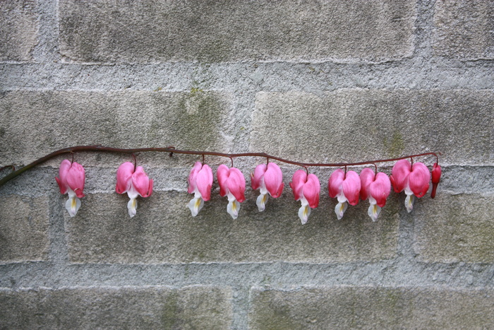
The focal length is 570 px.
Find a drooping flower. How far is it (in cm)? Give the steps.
Position in the image: (71, 184)
Edge pixels: (68, 160), (74, 215)
Apparent size = sqrt((74 - 68)^2 + (215 - 160)^2) = 55 px
True size ≈ 3.3 cm
Depth = focal length * true size / apparent size = 570 * 3.3 / 55 = 34.2 cm
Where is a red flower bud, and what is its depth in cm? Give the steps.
Position in the image: (435, 178)
Edge pixels: (432, 198), (437, 163)
Apparent size = sqrt((437 - 432)^2 + (198 - 163)^2) = 35 px
True size ≈ 2.1 cm
Depth = focal length * true size / apparent size = 570 * 2.1 / 35 = 34.2 cm
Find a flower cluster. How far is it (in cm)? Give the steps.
Position in the image: (267, 187)
Edge pixels: (58, 181), (436, 187)
Apparent size = sqrt((436 - 58)^2 + (187 - 181)^2) = 378 px
True size ≈ 22.7 cm
Depth = focal length * true size / apparent size = 570 * 22.7 / 378 = 34.2 cm
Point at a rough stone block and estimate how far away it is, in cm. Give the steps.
Position in the image: (224, 232)
Edge pixels: (65, 227), (396, 232)
Apparent size = sqrt((396 - 65)^2 + (232 - 227)^2) = 331 px
True size ≈ 20.7 cm
Depth = focal length * true size / apparent size = 570 * 20.7 / 331 = 35.6 cm
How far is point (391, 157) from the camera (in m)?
0.359
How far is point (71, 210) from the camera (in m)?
0.346
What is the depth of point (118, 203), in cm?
35.7
